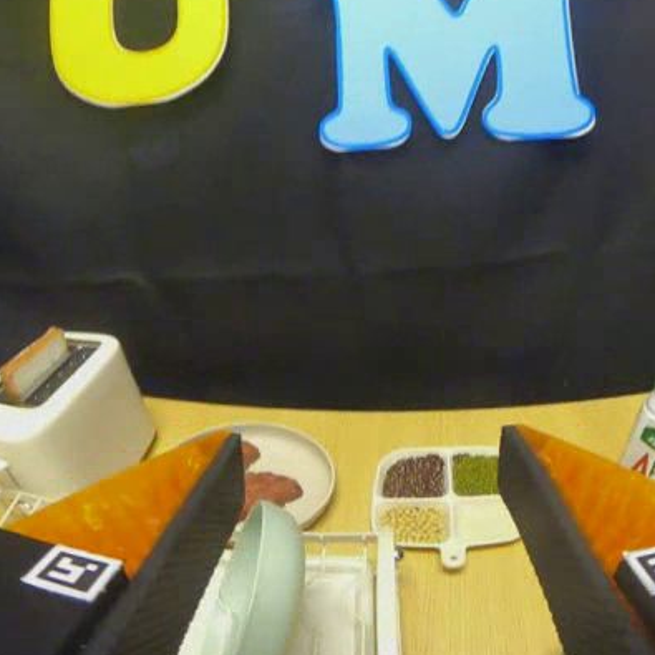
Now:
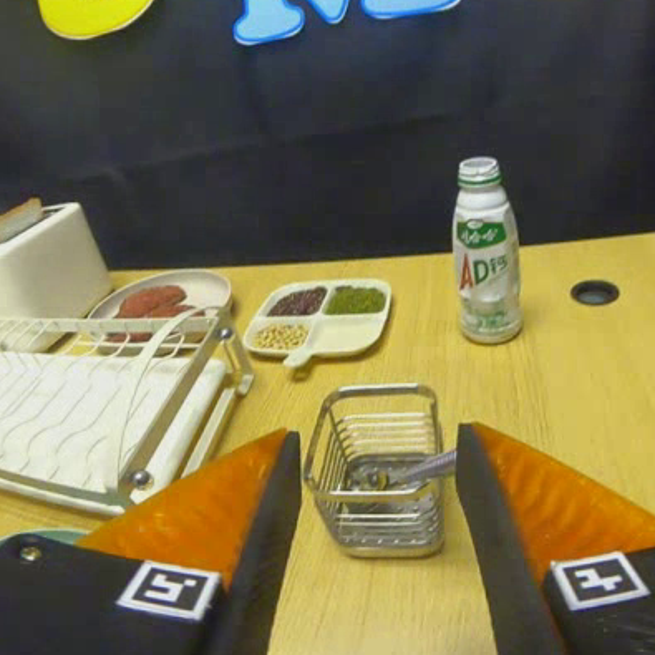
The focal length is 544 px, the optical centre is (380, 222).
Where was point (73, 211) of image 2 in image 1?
[112, 351]
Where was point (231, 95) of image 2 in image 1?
[305, 209]
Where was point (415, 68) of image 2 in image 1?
[526, 200]
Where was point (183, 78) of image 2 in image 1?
[241, 176]
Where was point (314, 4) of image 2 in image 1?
[426, 110]
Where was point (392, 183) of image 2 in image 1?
[482, 323]
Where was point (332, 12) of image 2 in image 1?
[447, 124]
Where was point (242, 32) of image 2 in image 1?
[331, 133]
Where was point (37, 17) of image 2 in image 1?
[49, 65]
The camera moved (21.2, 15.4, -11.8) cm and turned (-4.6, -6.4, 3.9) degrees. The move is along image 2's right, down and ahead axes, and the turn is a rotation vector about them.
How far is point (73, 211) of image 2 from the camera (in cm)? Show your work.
Same point in image 1: (112, 351)
Lens distortion: too large to triangulate
Depth by eye ~ 68.3 cm
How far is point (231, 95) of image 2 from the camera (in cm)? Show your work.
Same point in image 1: (305, 209)
Lens distortion: too large to triangulate
Depth by eye ~ 80.8 cm
